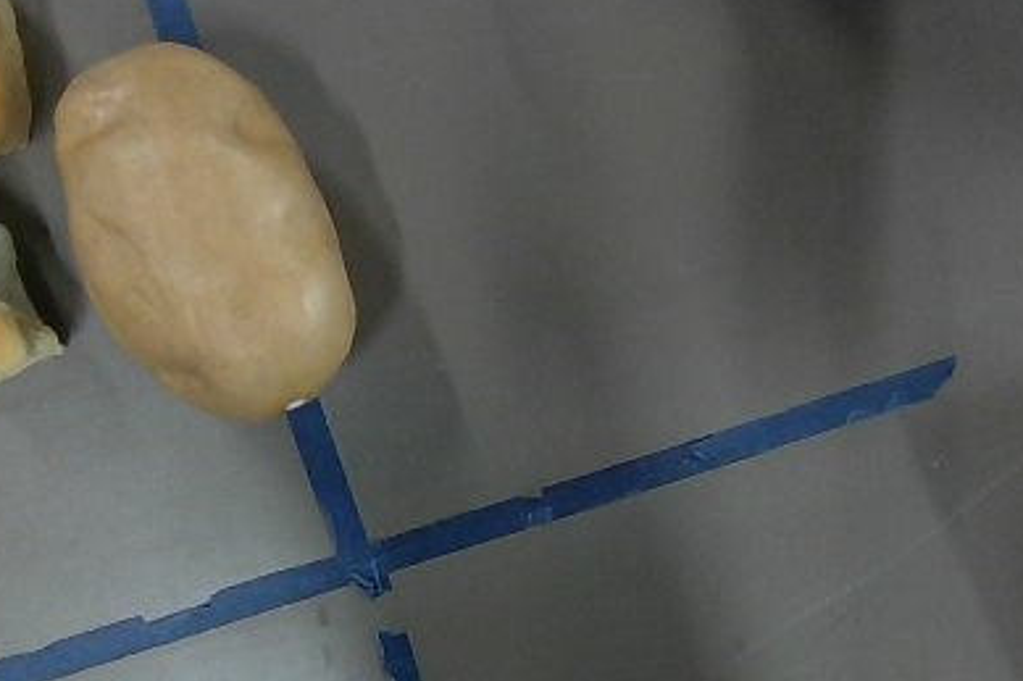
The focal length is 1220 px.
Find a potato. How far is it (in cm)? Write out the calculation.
Position in the image: (201, 219)
Edge pixels: (117, 58), (283, 410)
Size in pixels = √((283 - 117)² + (410 - 58)²) = 389 px
True size ≈ 9.0 cm
Depth = focal length · true size / size in pixels = 1220 · 9.0 / 389 = 28.2 cm
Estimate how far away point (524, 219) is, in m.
0.341
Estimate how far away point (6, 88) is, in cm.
29.9
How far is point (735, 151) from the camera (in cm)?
34.6
